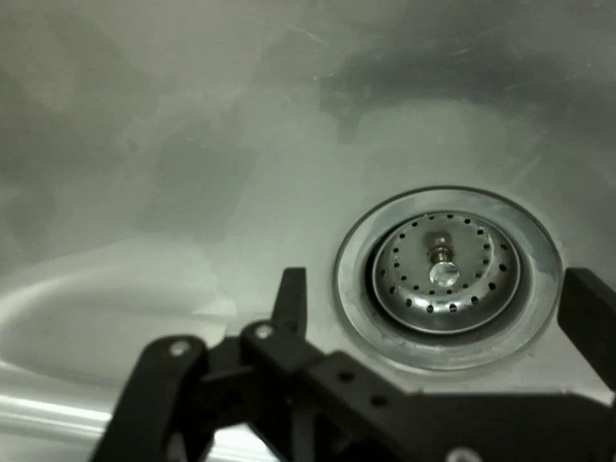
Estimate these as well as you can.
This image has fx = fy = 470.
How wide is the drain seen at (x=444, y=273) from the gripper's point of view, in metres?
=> 0.077 m
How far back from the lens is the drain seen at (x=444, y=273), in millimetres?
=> 254 mm
